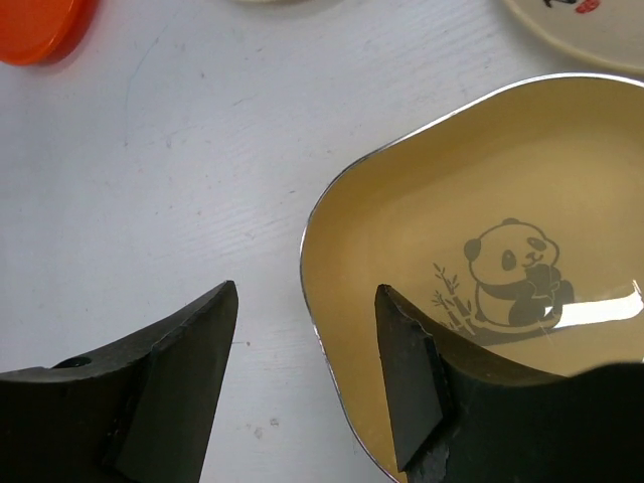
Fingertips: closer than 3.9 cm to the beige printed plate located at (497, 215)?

No.

